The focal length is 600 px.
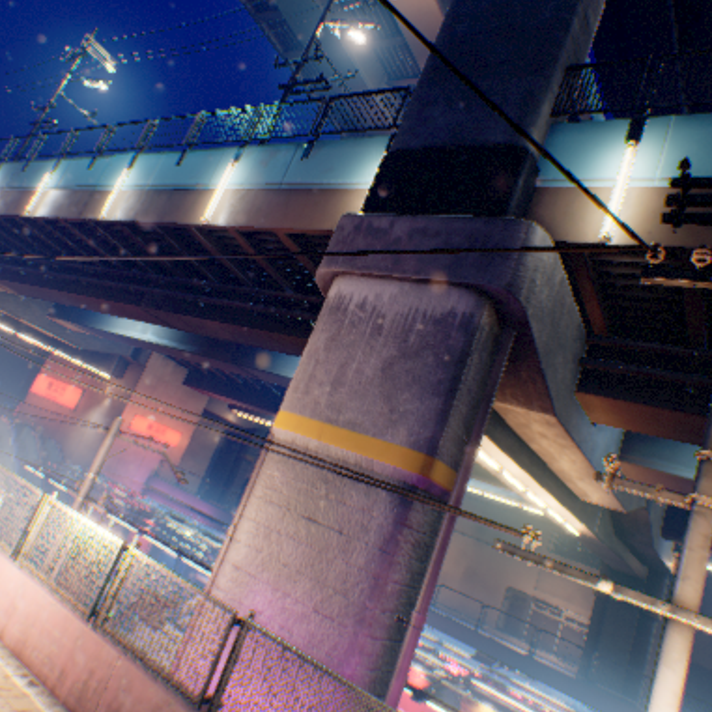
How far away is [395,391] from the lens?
978cm

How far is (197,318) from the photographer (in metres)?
19.9

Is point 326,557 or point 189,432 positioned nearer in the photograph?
point 326,557

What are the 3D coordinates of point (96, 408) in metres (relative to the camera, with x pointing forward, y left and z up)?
(42.03, 18.46, -3.60)

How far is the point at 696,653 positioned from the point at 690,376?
127 ft

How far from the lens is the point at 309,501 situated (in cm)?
982

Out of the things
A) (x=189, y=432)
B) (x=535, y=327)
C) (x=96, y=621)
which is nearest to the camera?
(x=96, y=621)

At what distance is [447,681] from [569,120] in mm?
24946

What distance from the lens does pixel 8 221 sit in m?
23.8

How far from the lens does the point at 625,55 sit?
76.3 feet

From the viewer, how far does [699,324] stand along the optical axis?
35.7ft

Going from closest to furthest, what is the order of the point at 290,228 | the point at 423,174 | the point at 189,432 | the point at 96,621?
the point at 96,621, the point at 423,174, the point at 290,228, the point at 189,432

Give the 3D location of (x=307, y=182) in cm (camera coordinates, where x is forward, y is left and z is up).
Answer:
(1417, 119, 422)

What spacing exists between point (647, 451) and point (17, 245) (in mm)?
27347

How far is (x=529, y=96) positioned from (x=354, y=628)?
31.3 feet

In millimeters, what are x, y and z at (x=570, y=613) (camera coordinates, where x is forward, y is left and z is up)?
(45533, -15718, -18820)

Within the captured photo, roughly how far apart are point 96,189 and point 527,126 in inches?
583

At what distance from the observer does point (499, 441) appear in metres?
13.6

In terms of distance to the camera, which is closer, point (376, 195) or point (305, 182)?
point (376, 195)

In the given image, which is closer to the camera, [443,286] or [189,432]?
[443,286]

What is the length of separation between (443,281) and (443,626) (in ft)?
77.9

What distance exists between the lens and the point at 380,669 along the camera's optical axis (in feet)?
29.7

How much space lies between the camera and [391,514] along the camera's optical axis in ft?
29.7
